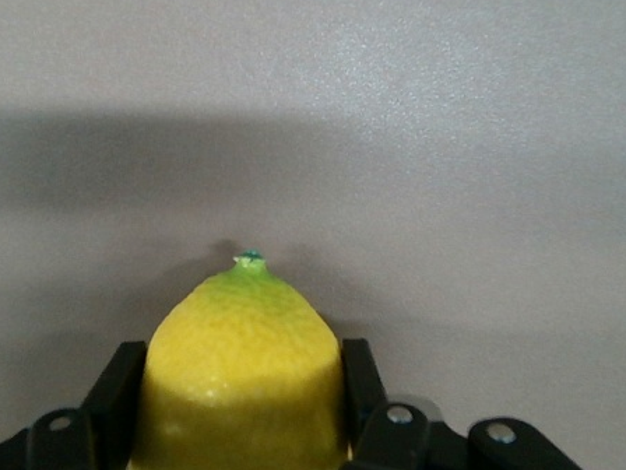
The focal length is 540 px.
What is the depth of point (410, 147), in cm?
17.0
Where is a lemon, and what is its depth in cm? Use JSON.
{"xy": [241, 393], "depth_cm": 12.6}
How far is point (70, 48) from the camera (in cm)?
16.5
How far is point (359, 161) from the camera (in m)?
0.170
